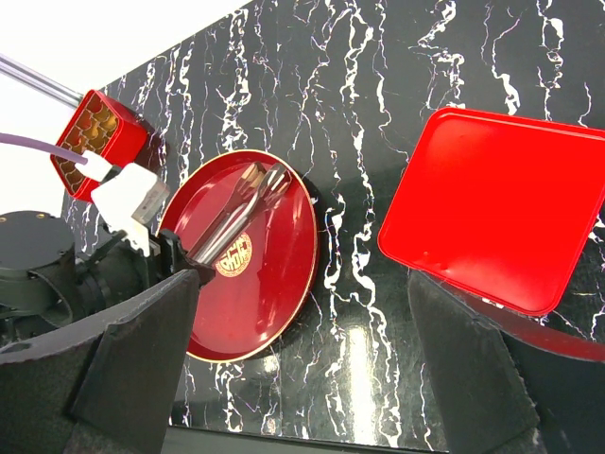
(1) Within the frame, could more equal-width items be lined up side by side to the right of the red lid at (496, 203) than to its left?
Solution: no
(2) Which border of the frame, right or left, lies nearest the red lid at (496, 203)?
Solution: right
